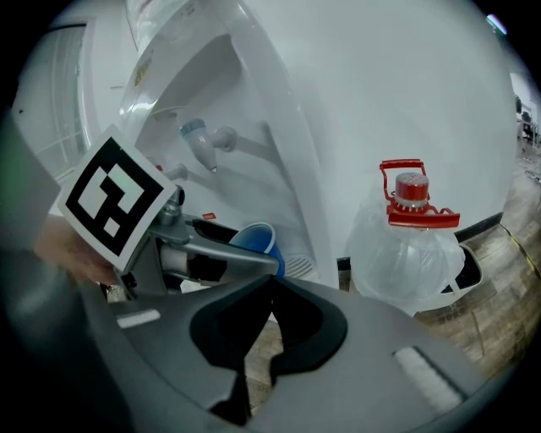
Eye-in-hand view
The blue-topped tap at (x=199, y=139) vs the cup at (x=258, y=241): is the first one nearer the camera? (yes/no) yes
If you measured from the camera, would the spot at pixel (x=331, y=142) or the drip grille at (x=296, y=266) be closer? the drip grille at (x=296, y=266)
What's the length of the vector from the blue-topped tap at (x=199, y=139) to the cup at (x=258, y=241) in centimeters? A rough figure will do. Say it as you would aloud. fifteen centimetres
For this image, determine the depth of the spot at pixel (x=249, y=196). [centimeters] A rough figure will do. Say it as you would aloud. seventeen centimetres
